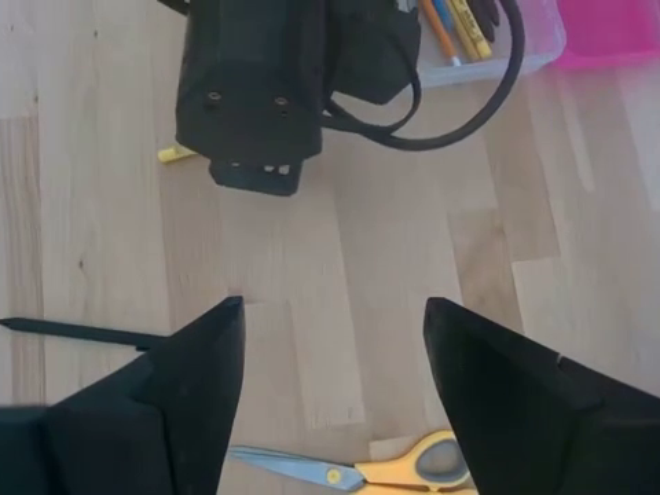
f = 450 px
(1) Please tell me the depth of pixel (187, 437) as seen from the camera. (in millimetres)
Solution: 71 mm or so.
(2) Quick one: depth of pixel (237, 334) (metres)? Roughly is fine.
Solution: 0.10 m or so.
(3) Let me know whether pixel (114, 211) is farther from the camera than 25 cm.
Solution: Yes.
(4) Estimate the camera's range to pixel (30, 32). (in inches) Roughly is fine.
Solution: It's about 14 in away.
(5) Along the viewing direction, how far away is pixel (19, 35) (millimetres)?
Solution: 349 mm or so.
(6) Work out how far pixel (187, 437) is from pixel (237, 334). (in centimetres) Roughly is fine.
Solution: Best guess: 3 cm.
